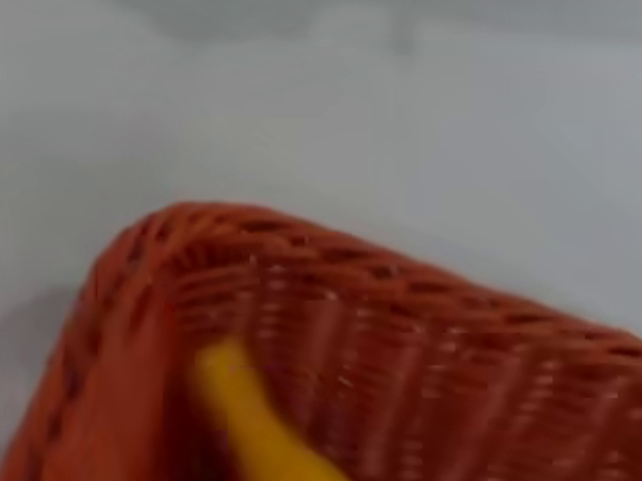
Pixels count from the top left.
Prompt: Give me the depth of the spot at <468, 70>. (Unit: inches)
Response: 20.7 inches.

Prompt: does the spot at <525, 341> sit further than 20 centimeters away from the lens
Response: Yes.

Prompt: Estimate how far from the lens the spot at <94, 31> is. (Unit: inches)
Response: Estimated at 19.4 inches.

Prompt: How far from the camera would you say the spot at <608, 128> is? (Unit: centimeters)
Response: Roughly 52.4 centimeters.

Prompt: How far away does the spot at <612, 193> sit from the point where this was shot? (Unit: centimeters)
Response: The depth is 50.5 centimeters.

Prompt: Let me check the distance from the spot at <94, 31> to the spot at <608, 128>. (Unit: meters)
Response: roughly 0.215 meters

